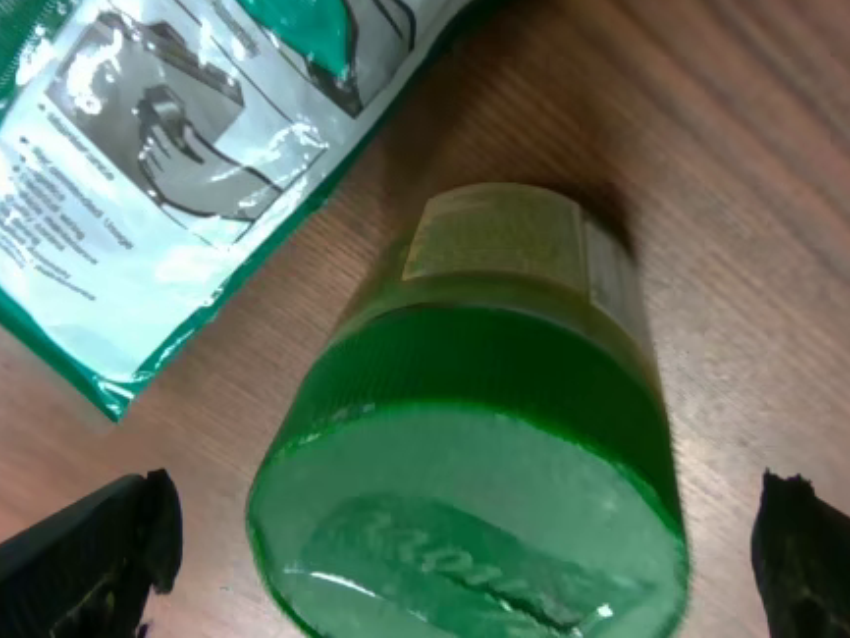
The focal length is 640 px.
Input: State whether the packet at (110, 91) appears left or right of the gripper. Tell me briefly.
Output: It's left for the packet at (110, 91).
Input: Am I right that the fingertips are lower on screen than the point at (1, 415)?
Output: Yes.
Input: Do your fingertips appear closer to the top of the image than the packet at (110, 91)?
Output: No.
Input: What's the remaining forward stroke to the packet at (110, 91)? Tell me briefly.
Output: 6.7cm from the fingertips.
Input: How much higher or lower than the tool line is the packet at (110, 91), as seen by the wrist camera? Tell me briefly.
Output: The packet at (110, 91) is 5.2cm up.
